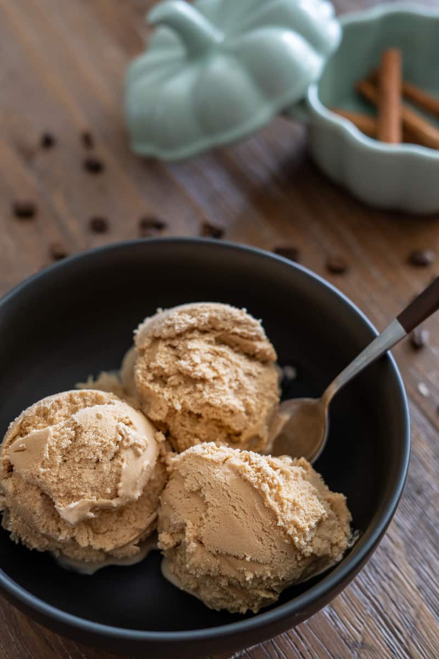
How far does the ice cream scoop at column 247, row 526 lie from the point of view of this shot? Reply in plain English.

I'd estimate 0.324 meters.

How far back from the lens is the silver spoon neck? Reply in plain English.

Depth: 0.352 meters.

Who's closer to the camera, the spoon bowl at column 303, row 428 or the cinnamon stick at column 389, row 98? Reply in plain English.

The spoon bowl is nearer.

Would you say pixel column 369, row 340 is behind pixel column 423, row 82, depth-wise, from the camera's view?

No.

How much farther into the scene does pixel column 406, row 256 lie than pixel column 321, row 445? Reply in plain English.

About 0.081 meters.

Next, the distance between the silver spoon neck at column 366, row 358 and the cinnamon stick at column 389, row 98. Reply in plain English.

Somewhere around 0.174 meters.

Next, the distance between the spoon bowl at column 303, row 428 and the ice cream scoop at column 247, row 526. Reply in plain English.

Close to 0.057 meters.

